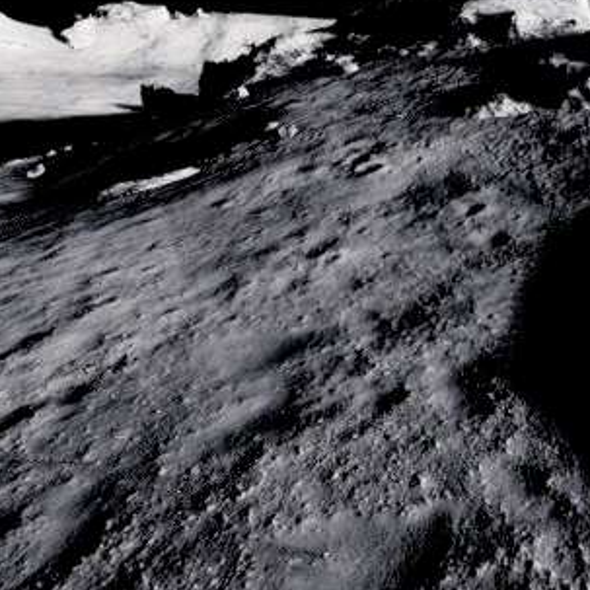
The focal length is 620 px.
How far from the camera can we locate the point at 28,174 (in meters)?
28.2

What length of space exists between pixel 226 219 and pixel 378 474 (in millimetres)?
9784

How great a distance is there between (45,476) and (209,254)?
638 centimetres

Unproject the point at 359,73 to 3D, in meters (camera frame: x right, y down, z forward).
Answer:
(3.39, -11.41, 31.25)

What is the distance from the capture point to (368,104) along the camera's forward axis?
24609 mm

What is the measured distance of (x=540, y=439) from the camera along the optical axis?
6192mm

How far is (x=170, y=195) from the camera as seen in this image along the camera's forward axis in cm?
1788

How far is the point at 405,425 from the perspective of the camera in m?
6.75

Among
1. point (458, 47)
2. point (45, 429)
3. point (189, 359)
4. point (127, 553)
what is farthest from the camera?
point (458, 47)

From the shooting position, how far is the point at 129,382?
870 centimetres

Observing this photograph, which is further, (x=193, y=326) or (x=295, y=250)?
(x=295, y=250)

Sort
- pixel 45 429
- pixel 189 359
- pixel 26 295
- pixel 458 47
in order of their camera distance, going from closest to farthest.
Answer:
pixel 45 429 < pixel 189 359 < pixel 26 295 < pixel 458 47

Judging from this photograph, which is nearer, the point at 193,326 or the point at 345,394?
the point at 345,394

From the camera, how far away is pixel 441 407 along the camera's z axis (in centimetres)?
694

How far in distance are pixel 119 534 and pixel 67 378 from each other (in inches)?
135

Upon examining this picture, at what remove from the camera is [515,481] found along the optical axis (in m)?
5.70

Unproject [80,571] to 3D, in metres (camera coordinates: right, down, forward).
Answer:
(-1.79, 2.36, 5.82)

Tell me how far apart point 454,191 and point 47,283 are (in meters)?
8.99

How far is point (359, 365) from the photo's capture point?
318 inches

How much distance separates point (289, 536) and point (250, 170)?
14580 millimetres

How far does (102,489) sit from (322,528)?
2448mm

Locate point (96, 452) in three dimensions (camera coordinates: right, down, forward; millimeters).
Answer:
(-2126, 1720, 7375)
